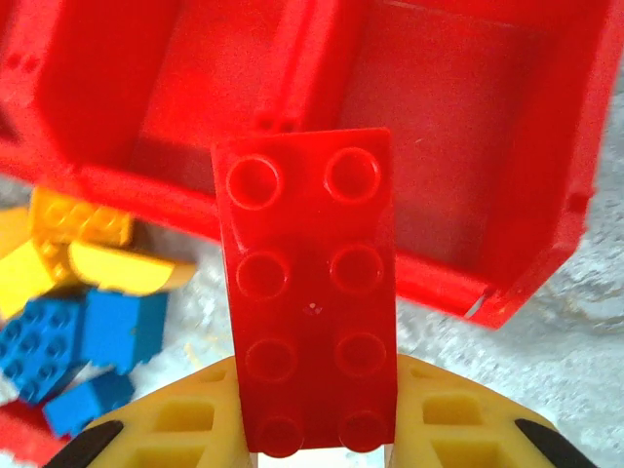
1. In normalised coordinates running from -1 at the right edge to +1 at the left edge, is the red tray at 122,90's horizontal coordinate negative or positive?
(1) negative
(2) positive
(2)
2. Right or left: which direction should I push the red tray at 122,90 to widen its gap from the photo's centre line?
(1) left
(2) right
(1)
3. Suppose the image were accidentally flipped left-to-right. On which side of centre would the yellow lego at 61,218 then be, left or right?
(1) right
(2) left
(1)
4. Suppose one were moved onto the camera's line of sight to the other, both keeping their distances. Which of the long red lego at 304,199 or the yellow lego at 61,218 would be blocked?
(1) the long red lego
(2) the yellow lego
(2)
5. Relative to the blue lego at 107,392, is the camera's pointing error a leftward one?
(1) yes
(2) no
(2)
6. For a time-of-flight sensor at the lens, would the long red lego at 304,199 or the yellow lego at 61,218 return its echo earlier? Pick the yellow lego at 61,218 or the long red lego at 304,199.
(1) the yellow lego
(2) the long red lego
(2)
